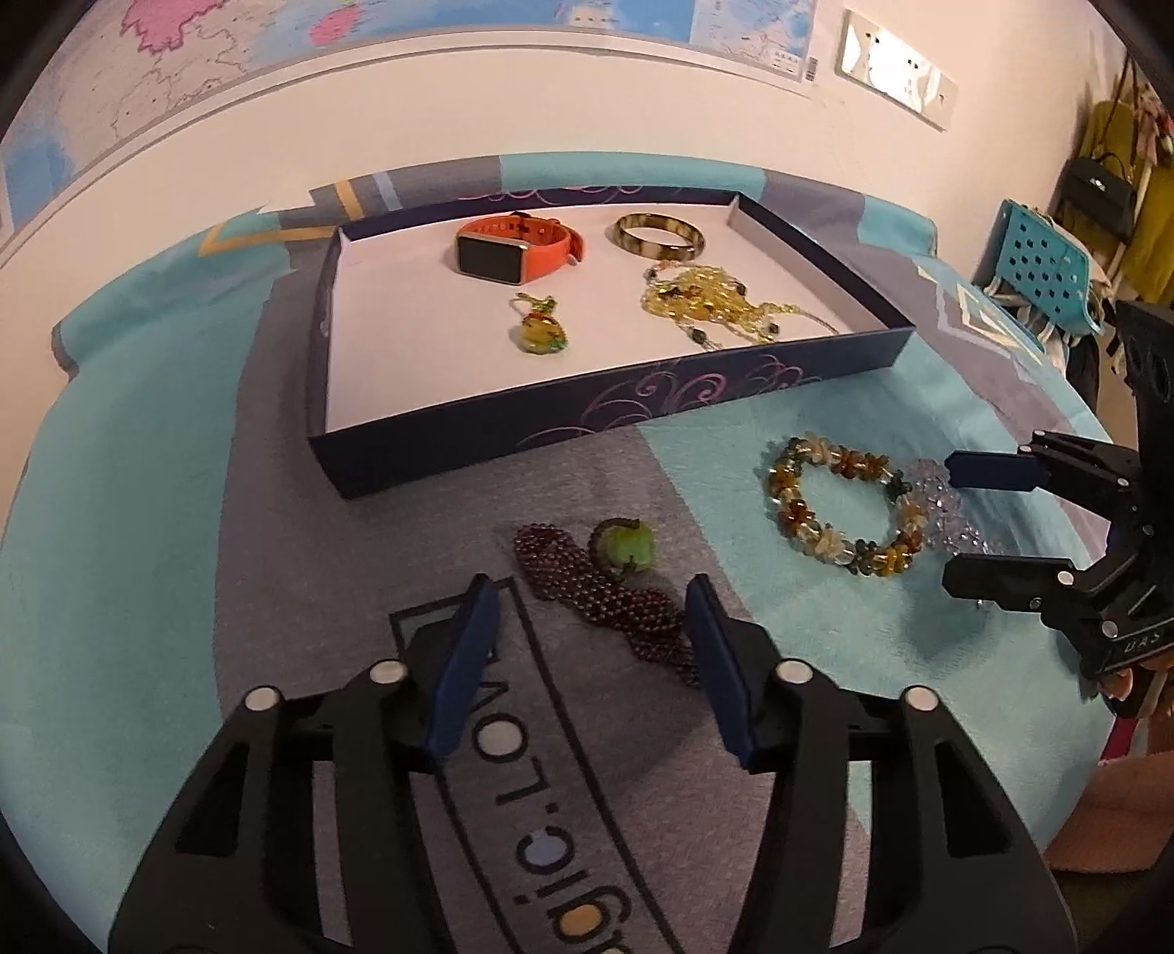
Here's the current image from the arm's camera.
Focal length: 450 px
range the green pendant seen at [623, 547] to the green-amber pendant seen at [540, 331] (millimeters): 105
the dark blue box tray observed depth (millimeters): 158
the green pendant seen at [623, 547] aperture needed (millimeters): 20
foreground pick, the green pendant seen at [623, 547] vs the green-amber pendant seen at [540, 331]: green pendant
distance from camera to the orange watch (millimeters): 203
